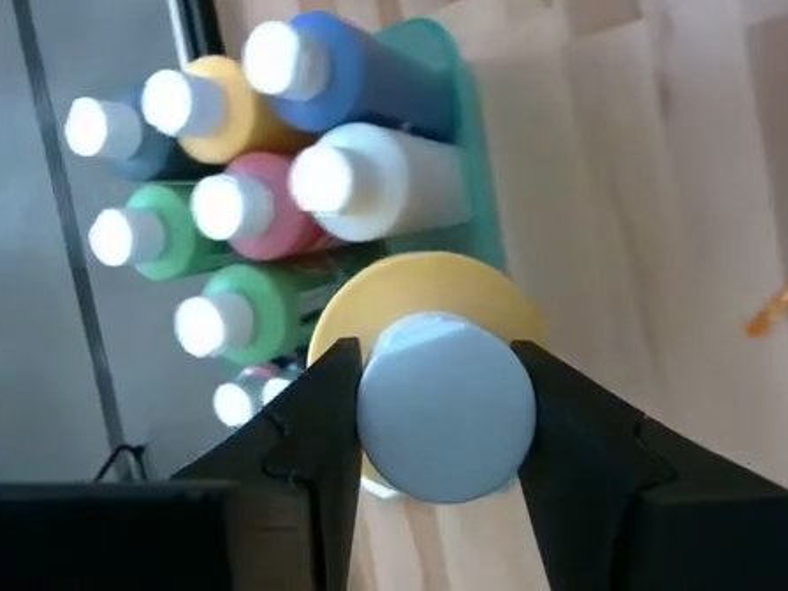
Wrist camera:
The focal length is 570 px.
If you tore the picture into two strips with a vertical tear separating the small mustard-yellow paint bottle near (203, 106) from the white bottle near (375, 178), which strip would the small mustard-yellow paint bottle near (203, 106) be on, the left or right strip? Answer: Left.
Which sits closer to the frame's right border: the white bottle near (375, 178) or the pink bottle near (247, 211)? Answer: The white bottle.
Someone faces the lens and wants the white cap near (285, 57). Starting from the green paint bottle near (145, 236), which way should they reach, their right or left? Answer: Left.
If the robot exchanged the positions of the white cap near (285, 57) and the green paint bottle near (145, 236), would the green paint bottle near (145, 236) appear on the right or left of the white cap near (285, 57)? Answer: Right.
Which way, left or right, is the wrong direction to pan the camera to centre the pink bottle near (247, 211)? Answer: Right.
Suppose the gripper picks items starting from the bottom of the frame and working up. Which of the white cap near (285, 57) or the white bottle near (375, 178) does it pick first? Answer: The white bottle.
